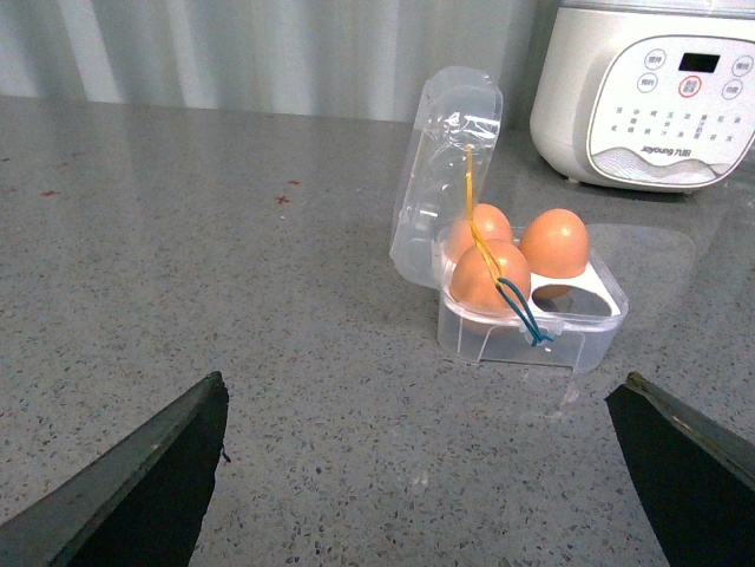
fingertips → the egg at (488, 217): 190 mm
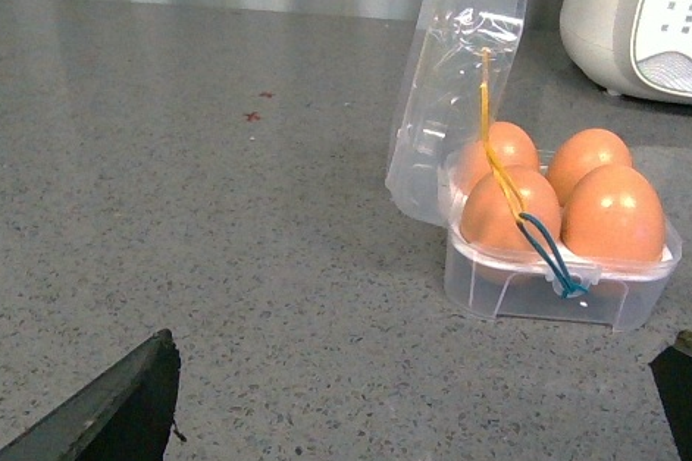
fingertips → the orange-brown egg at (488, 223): 146 mm
